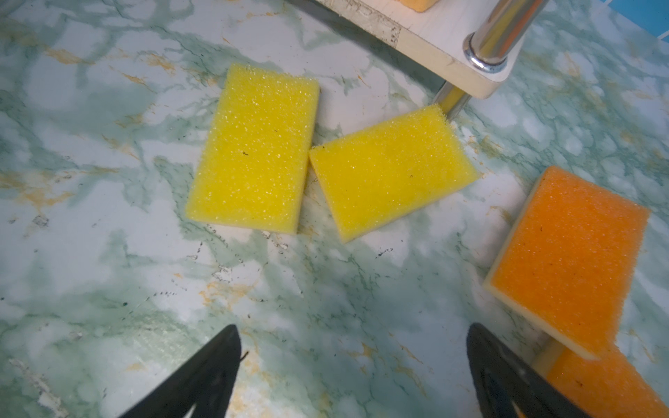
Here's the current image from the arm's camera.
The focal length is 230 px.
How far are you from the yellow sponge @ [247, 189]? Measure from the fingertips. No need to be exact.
Roughly 11 centimeters.
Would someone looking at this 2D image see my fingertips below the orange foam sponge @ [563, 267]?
Yes.
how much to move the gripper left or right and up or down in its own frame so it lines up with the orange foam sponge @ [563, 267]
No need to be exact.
Right by 15 centimeters and down by 2 centimeters.
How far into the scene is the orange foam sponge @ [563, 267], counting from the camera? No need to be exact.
Roughly 16 centimeters.
